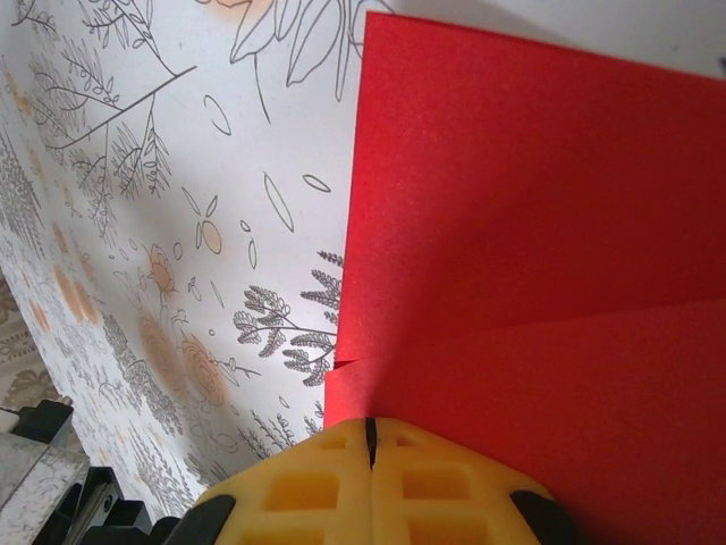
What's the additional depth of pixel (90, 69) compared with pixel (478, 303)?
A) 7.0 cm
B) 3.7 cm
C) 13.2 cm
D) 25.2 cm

A

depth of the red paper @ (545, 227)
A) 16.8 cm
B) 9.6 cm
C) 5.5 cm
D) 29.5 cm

C

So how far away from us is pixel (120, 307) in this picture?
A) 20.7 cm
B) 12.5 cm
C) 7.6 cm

A

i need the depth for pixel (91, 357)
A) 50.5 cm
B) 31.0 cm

B

